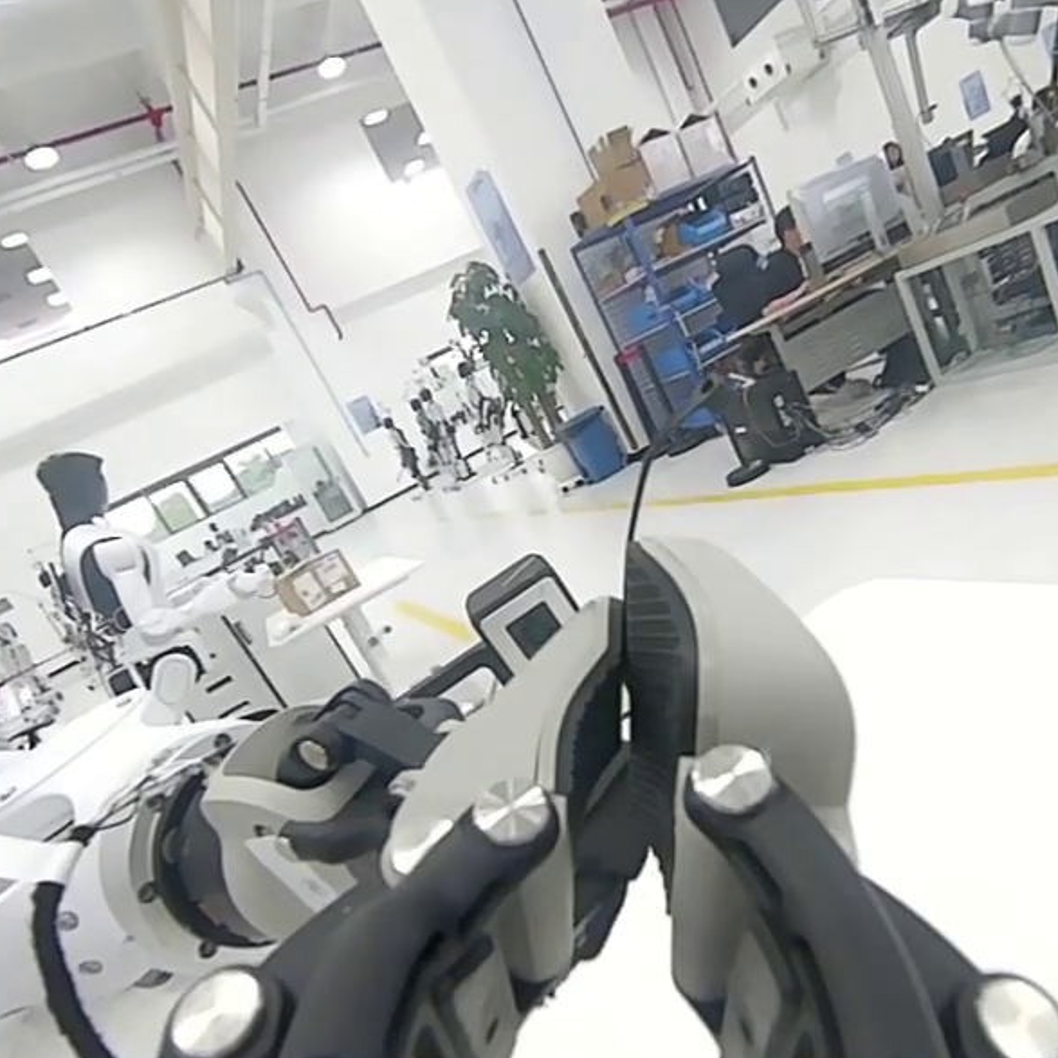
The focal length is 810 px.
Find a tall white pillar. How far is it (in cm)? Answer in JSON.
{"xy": [447, 54], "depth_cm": 413.7}
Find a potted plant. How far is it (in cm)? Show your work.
Pixel: (501, 345)
Endpoints: (464, 272), (560, 416)
Size in the image = sqrt((560 - 464)**2 + (416 - 272)**2) = 173 px
Actual size ~ 122.4 cm
Depth = focal length * actual size / size in the image = 810 * 122.4 / 173 = 573.1 cm
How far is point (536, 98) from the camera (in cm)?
434.2
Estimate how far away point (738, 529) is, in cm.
357.8
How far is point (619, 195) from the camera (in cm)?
428.6
